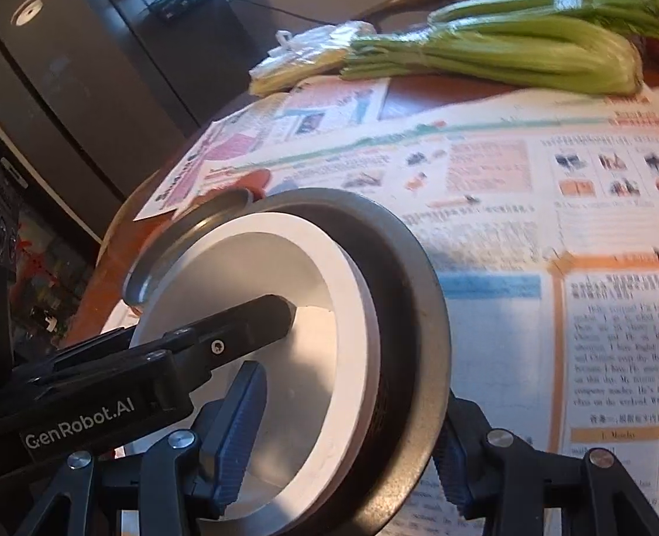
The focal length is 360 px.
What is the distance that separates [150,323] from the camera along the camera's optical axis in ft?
0.43

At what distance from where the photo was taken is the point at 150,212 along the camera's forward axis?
484 millimetres

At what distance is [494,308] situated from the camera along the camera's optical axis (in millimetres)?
172

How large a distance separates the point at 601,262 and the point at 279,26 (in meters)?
1.48

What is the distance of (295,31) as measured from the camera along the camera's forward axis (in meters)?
1.22

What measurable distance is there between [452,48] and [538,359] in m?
0.33

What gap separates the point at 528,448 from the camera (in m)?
0.06

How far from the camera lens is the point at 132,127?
923 millimetres

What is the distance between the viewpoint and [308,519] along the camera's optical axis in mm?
75

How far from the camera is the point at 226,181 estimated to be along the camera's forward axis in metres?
0.41

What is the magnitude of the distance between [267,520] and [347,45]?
58.7 cm

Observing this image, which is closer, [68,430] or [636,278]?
[68,430]

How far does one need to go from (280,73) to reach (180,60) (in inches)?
24.78

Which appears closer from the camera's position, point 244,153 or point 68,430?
point 68,430

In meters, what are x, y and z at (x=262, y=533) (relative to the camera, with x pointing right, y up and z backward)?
(-0.018, -0.067, -0.071)

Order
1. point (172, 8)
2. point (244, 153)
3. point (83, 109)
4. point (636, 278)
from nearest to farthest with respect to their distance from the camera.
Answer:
point (636, 278) < point (244, 153) < point (172, 8) < point (83, 109)

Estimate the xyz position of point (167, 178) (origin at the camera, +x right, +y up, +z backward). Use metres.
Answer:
(-0.273, 0.151, -0.549)

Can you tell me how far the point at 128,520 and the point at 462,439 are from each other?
24.0 centimetres

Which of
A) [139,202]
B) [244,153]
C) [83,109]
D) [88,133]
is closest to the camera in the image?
[244,153]

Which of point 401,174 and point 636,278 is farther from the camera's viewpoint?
point 401,174

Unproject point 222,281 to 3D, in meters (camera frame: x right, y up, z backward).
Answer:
(-0.042, -0.005, -0.135)

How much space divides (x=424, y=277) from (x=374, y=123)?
302 millimetres

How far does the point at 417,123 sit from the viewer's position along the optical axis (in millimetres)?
316
